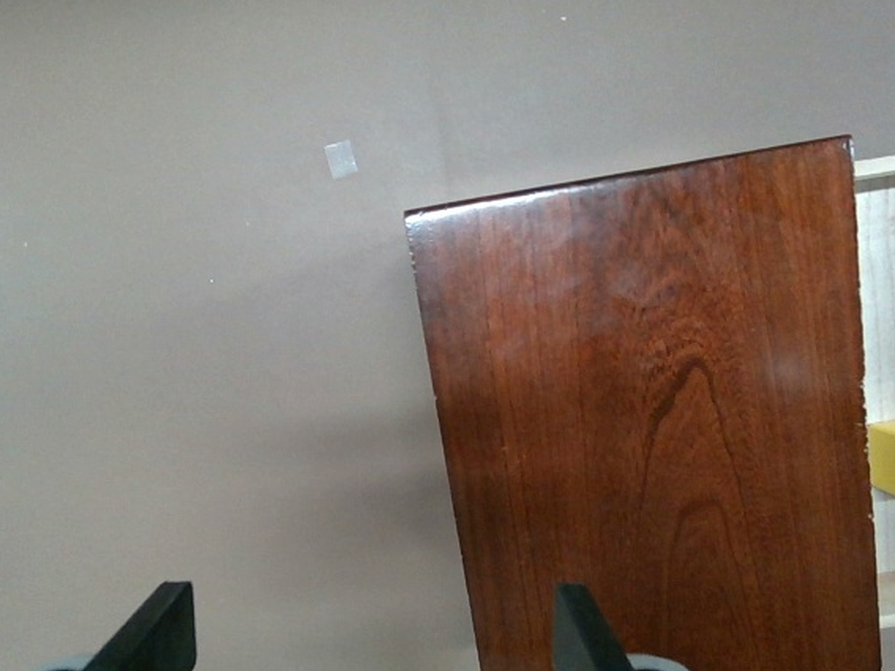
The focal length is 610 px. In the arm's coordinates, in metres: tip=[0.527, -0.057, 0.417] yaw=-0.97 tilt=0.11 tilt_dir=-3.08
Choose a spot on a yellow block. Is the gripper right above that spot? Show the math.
Yellow block: pixel (891, 439)
Spot straight below the gripper: (429, 349)
Gap right in the picture ≈ 0.336 m
Gap up in the picture ≈ -0.049 m
Picture right, in the arm's axes = (cos(yaw), sin(yaw)) = (cos(-0.97), sin(-0.97)) = (0.565, -0.825)
Picture up, in the arm's axes = (-sin(yaw), cos(yaw)) = (0.825, 0.565)
Move = gap right × picture right + gap up × picture up = 0.336 × (0.565, -0.825) + (-0.049) × (0.825, 0.565) = (0.149, -0.305) m
Goal = tip + move = (0.527, -0.057) + (0.149, -0.305) = (0.676, -0.362) m
Distance to move = √(0.149² + (-0.305)²) = 0.339 m
Lined up (within 0.02 m)? 0.339 ≥ 0.02, so no
